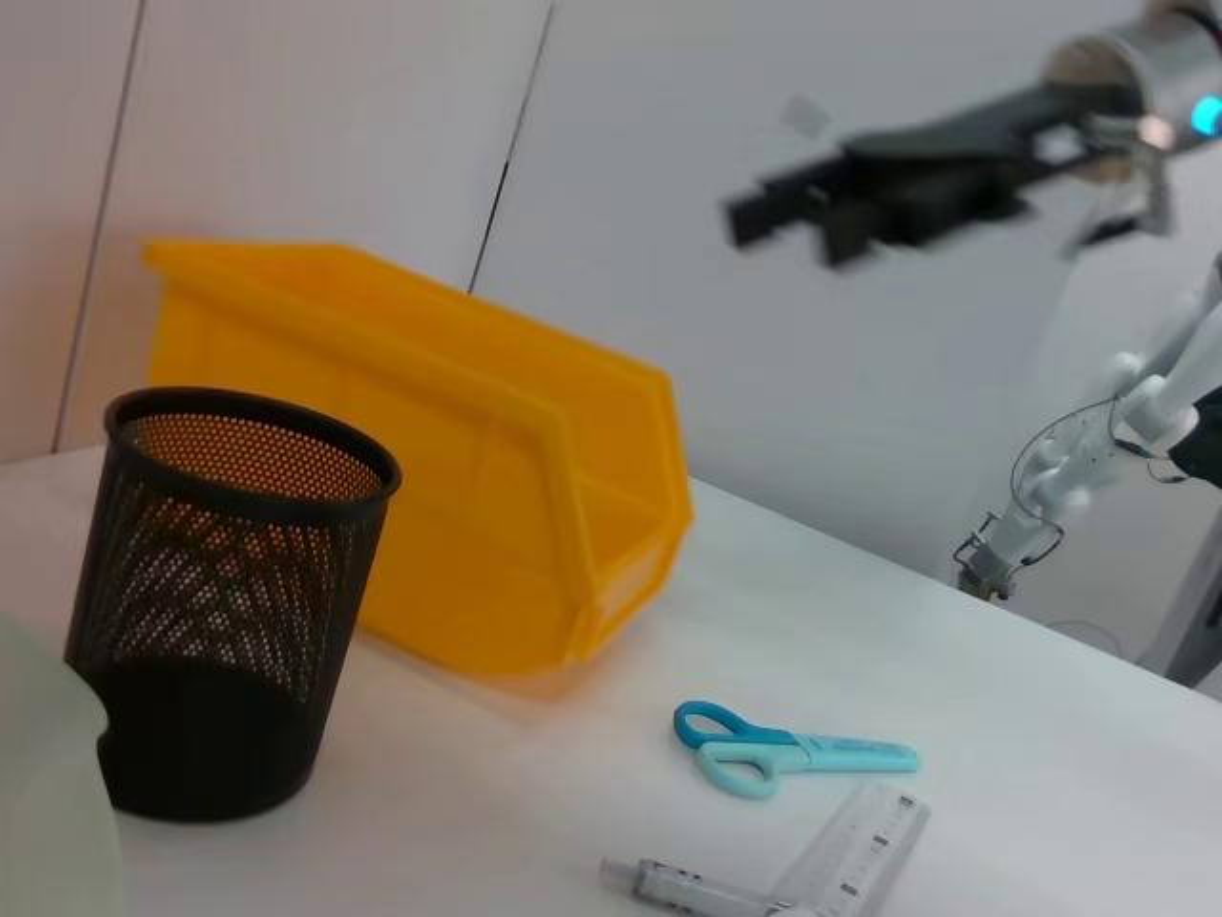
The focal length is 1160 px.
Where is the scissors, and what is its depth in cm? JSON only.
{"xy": [783, 751], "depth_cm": 46.6}
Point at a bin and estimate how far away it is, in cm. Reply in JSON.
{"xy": [461, 480], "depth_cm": 42.6}
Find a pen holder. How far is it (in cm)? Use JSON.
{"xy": [220, 595], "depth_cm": 31.0}
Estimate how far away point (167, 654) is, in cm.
31.4
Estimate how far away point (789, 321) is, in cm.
81.7
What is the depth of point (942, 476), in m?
0.81
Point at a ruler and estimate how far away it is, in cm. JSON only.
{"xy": [860, 849], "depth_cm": 41.9}
